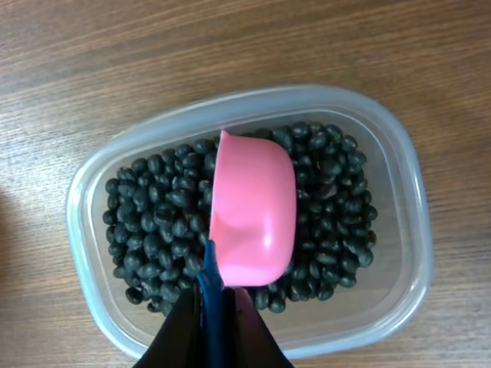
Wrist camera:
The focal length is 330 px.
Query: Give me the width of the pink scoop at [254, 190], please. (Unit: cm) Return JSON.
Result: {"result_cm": 3.6}
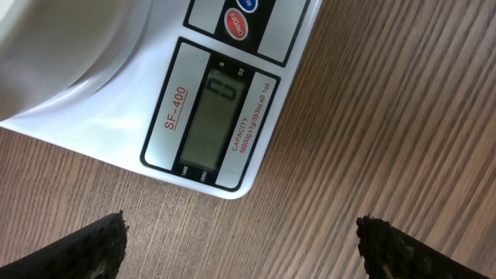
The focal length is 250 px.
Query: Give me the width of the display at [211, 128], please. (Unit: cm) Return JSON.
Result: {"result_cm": 2.1}
